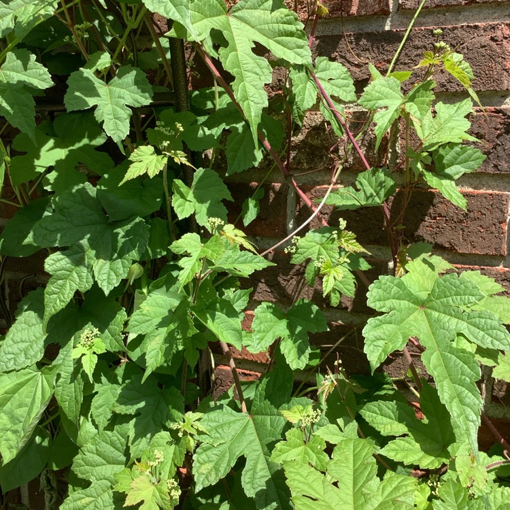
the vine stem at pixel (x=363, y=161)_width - 4 mm.
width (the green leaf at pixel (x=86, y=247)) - 110 mm.
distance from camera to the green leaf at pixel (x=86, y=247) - 647 mm.
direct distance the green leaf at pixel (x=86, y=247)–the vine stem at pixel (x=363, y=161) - 243 mm.
